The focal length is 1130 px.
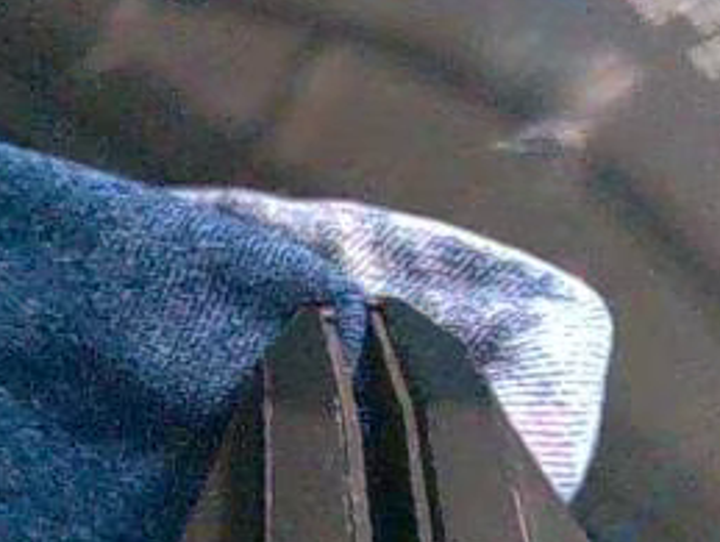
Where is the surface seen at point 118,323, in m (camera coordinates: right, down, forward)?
(-0.025, 0.005, 0.113)

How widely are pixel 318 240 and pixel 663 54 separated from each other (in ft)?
0.582

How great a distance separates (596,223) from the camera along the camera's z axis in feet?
0.932

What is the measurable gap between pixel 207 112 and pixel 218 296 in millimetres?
183

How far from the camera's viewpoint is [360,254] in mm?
120

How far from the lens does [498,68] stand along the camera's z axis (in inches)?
10.92

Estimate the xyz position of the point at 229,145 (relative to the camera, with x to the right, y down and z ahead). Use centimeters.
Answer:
(-3.4, -3.3, 28.8)

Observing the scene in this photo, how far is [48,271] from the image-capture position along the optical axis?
11.6cm

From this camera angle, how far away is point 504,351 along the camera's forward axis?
121mm

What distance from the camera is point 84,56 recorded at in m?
0.284

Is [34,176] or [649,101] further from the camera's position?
[649,101]

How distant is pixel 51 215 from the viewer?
11.7cm

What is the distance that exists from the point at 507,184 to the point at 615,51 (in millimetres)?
41

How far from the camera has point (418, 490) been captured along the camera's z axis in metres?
0.081

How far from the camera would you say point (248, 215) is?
118 millimetres

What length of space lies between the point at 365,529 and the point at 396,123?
0.694ft

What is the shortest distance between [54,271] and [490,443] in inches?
2.09

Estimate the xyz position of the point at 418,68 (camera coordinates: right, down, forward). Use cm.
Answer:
(1.4, -5.1, 28.0)

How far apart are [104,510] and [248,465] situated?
3.4 centimetres
